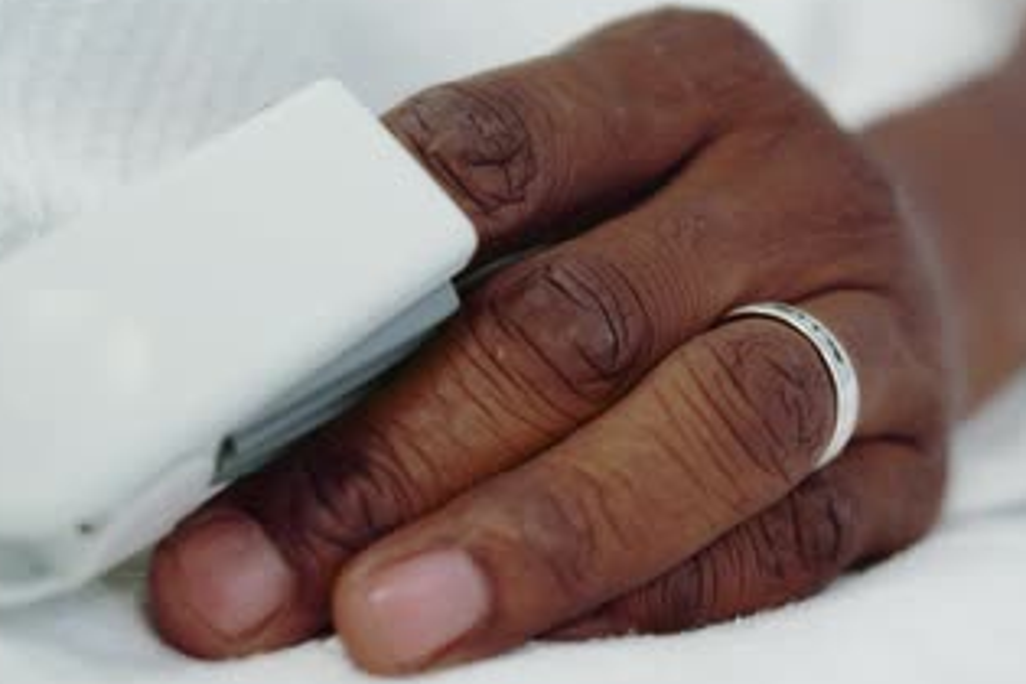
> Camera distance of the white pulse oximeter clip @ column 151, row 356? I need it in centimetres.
24 centimetres
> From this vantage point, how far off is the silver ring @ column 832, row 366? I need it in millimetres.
292 millimetres
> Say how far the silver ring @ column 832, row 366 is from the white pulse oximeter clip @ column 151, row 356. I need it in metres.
0.09 metres
